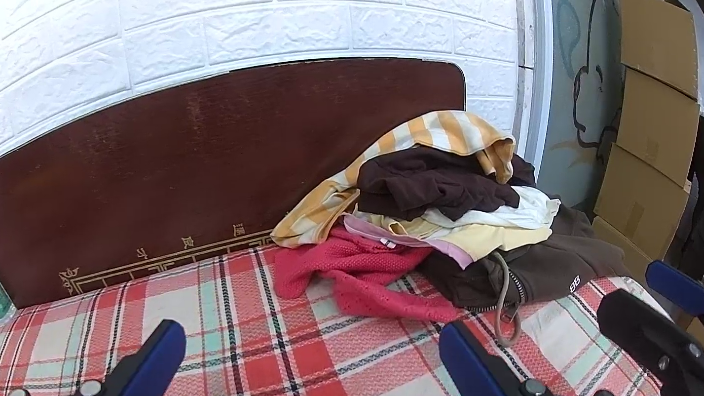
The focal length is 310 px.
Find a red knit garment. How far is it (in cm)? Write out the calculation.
Pixel: (361, 267)
Edges: (359, 315), (376, 242)
Span in pixels = √((376 - 359)² + (315 - 242)²) = 75 px
Physical span ≈ 7.7 cm
Distance = focal length · physical span / span in pixels = 310 · 7.7 / 75 = 31.8 cm
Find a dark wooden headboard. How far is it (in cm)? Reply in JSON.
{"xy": [186, 173], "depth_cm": 35.5}
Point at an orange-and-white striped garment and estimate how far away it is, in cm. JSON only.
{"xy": [452, 131], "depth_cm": 36.3}
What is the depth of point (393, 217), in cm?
30.9
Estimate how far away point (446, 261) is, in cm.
30.2
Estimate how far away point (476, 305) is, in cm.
29.1
